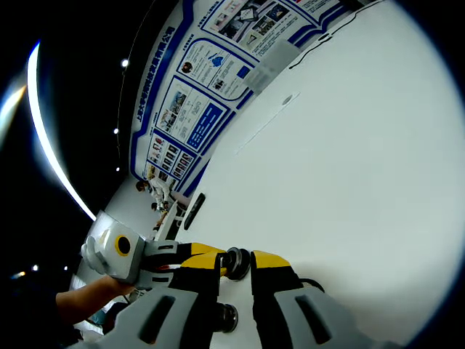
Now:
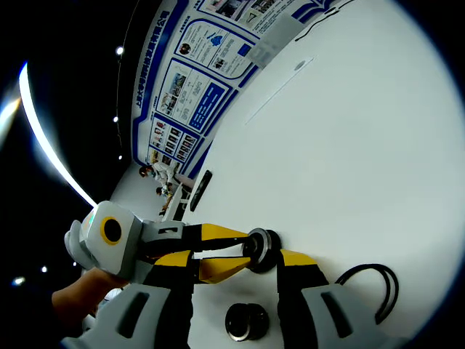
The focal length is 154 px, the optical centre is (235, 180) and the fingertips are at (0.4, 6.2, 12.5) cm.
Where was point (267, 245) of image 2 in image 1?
[238, 260]
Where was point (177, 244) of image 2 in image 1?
[173, 257]
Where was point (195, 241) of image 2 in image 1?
[189, 254]
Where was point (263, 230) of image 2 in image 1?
[237, 249]
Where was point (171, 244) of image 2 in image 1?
[168, 257]
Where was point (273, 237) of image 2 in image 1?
[244, 254]
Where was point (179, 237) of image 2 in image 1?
[174, 252]
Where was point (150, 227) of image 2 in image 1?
[151, 244]
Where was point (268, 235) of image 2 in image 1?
[240, 253]
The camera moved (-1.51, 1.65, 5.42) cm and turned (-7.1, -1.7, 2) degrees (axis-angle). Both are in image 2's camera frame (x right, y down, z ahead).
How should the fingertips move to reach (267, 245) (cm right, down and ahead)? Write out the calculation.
Same point in image 1: (238, 260)
Lens distortion: too large to triangulate
Estimated depth: about 12.3 cm
Right of the camera: about 2.8 cm
Down from the camera: about 5.7 cm
Offset = (right, down, depth) - fingertips = (2.8, 5.7, 12.3) - (0.4, 6.2, 12.5) = (2.4, -0.5, -0.2) cm
If I closed now, would that point be between the fingertips? maybe
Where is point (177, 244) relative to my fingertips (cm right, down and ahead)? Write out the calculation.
Same point in image 1: (173, 257)
Lens distortion: too large to triangulate
Estimated depth: about 14.6 cm
Right of the camera: about -6.2 cm
Down from the camera: about 6.9 cm
Offset = (right, down, depth) - fingertips = (-6.2, 6.9, 14.6) - (0.4, 6.2, 12.5) = (-6.6, 0.7, 2.1) cm
If I closed now, would that point be between the fingertips? no
